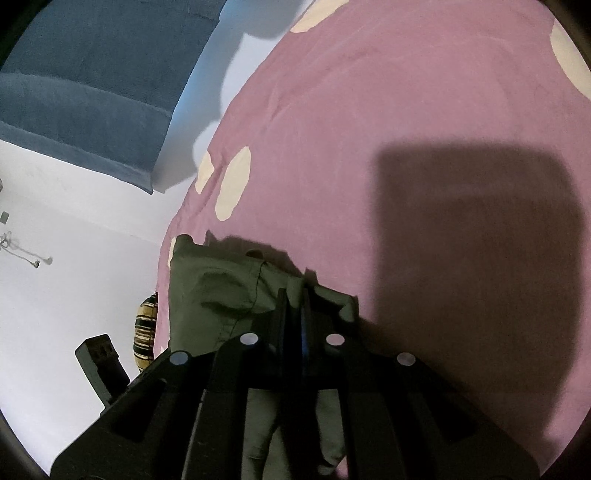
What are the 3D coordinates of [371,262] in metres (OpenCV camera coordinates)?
(0.035, 0.010, 0.101)

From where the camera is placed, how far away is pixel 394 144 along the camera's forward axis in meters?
0.101

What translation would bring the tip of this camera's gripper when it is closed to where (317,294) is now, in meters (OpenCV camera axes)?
(0.010, -0.008, -0.011)

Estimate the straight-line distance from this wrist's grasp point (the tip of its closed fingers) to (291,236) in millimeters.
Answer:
48

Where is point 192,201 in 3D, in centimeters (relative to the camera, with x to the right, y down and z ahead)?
(-24.0, -9.0, 48.6)

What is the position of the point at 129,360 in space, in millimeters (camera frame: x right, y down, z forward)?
(-959, 693, 914)

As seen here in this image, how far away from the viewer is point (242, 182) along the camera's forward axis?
0.254m

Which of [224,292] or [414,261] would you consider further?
[224,292]

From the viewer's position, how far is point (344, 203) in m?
0.123

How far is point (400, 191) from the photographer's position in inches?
3.73

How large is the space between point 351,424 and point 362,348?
33 millimetres

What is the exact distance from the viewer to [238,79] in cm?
48.7

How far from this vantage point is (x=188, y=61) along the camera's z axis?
0.359 m

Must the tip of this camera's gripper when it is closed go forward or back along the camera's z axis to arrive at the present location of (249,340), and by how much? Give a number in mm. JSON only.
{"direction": "back", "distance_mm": 52}

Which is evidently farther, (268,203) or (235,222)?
(235,222)

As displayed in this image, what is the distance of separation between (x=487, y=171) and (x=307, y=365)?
0.317ft

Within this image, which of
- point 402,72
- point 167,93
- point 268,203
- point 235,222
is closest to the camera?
point 402,72

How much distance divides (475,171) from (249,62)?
599mm

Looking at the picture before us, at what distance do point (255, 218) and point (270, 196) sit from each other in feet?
0.090

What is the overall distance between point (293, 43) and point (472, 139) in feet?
0.904

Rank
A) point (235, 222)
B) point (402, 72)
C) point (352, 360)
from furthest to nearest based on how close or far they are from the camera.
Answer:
point (235, 222) > point (402, 72) > point (352, 360)

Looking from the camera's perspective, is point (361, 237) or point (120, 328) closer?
point (361, 237)

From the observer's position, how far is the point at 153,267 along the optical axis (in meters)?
1.236

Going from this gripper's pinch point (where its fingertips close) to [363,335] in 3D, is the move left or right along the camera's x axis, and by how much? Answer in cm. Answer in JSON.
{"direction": "right", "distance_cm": 3.0}

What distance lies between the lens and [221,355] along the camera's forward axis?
68 mm

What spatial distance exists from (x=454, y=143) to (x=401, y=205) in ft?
0.126

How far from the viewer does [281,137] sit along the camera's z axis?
0.648 ft
